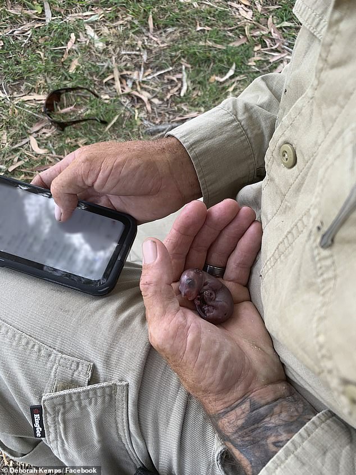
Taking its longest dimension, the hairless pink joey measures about 2 inches.
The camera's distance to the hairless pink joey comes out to 22 inches.
